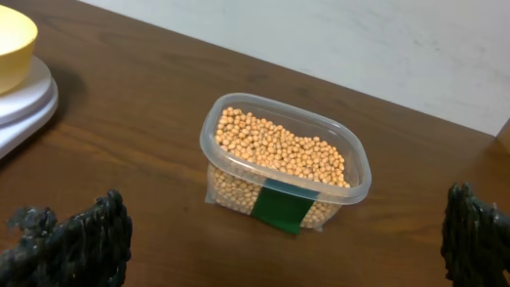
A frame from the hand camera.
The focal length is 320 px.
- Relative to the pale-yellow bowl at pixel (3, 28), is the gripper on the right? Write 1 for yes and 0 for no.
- 1
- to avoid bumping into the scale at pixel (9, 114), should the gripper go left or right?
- right
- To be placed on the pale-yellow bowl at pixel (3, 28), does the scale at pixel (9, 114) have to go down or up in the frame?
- up
